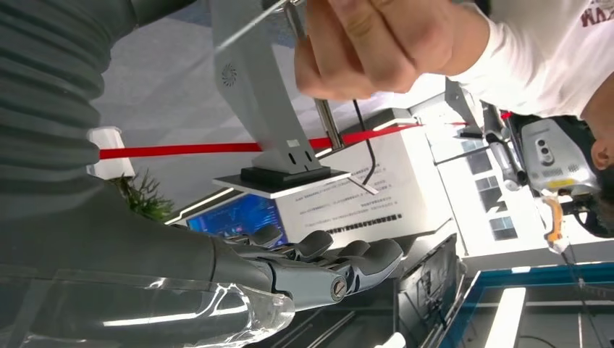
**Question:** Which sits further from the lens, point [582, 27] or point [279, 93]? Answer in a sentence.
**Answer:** It would be point [279, 93].

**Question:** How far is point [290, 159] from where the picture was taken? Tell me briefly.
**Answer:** Close to 4.2 ft.

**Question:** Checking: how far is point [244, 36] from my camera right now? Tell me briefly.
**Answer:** Roughly 4.5 ft from the viewpoint.

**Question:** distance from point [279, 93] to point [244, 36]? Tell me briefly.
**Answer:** Straight line: 0.9 ft.

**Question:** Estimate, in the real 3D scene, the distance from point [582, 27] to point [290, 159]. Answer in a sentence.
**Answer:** My estimate is 3.0 ft.

